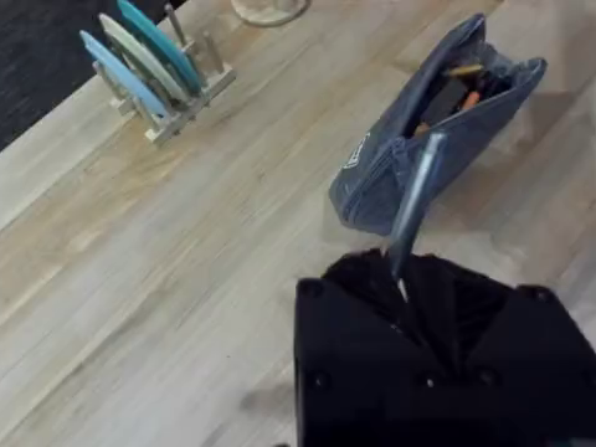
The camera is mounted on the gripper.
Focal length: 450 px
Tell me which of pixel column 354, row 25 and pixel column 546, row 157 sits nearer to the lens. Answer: Pretty sure it's pixel column 546, row 157.
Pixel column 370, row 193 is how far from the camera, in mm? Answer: It's roughly 396 mm from the lens.
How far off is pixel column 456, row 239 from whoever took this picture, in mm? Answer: Close to 438 mm.
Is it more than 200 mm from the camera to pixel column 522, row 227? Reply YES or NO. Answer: YES
